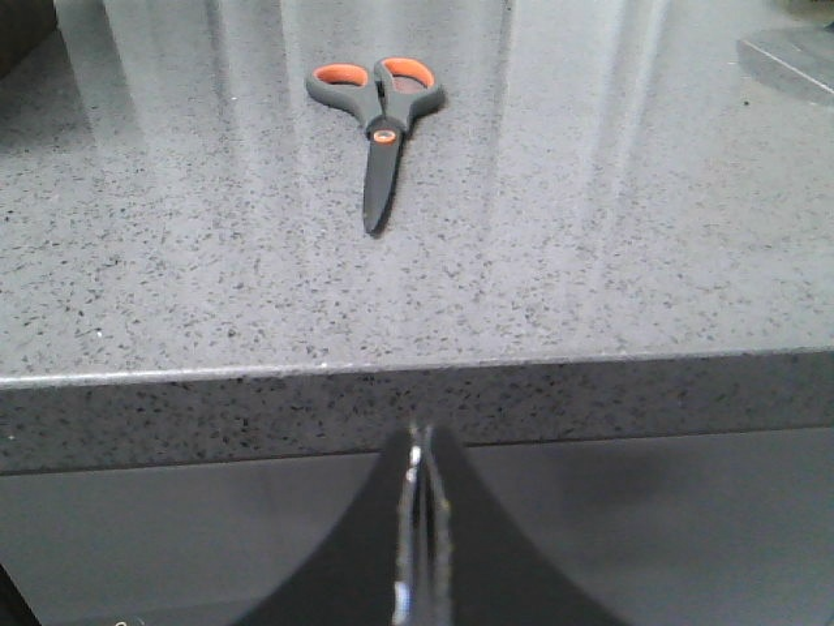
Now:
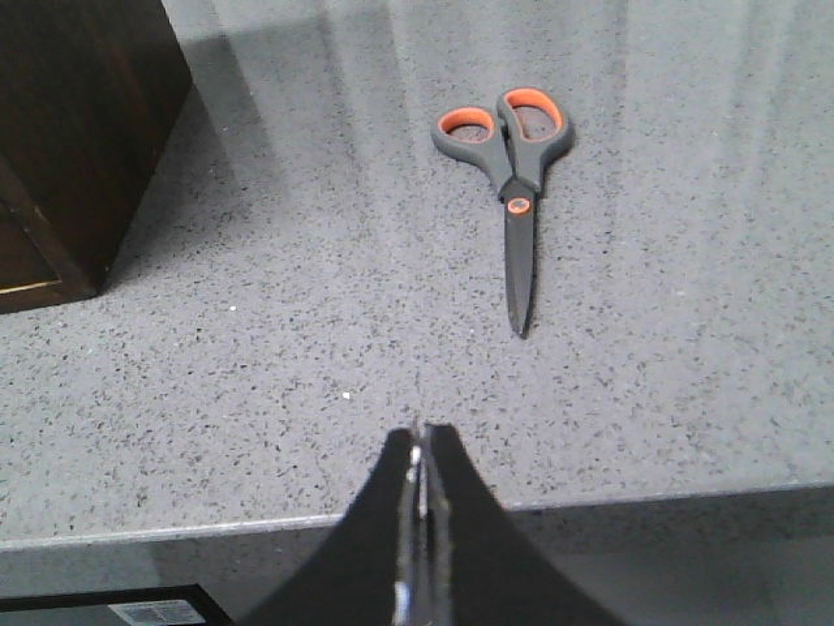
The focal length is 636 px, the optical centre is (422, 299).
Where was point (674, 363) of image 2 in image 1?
[519, 262]
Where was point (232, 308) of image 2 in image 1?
[55, 197]
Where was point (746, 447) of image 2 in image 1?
[579, 326]
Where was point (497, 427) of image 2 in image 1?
[337, 304]
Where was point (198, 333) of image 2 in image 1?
[9, 214]
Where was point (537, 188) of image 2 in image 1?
[404, 127]
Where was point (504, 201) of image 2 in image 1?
[371, 135]
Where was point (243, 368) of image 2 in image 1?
[55, 245]
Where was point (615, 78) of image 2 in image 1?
[488, 67]
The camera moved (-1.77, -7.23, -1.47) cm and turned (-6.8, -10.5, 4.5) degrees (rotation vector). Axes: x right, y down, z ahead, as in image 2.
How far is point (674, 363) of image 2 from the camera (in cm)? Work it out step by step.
Same point in image 1: (519, 262)
Lens distortion: small
With the camera's turn undone = (519, 262) rotated by (6.8, 10.5, -4.5) degrees = (639, 169)
Parallax in y = 169 − 363 = -194 px
Pixels from centre = 169 − 299 = -130 px
Depth = (focal length × move down − pixels from centre × move ahead) ÷ parallax = (636 × (-7.23) − (-130) × (-1.47)) ÷ (-194) = (-4598.28 − 191.1) ÷ (-194) = -4789.38 ÷ (-194) = 24.7 cm
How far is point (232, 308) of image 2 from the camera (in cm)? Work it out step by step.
Same point in image 1: (55, 197)
Lens distortion: small
With the camera's turn undone = (55, 197) rotated by (6.8, 10.5, -4.5) degrees = (182, 153)
Parallax in y = 153 − 308 = -155 px
Pixels from centre = 153 − 299 = -146 px
Depth = (focal length × move down − pixels from centre × move ahead) ÷ parallax = (636 × (-7.23) − (-146) × (-1.47)) ÷ (-155) = (-4598.28 − 214.62) ÷ (-155) = -4812.9 ÷ (-155) = 31.1 cm
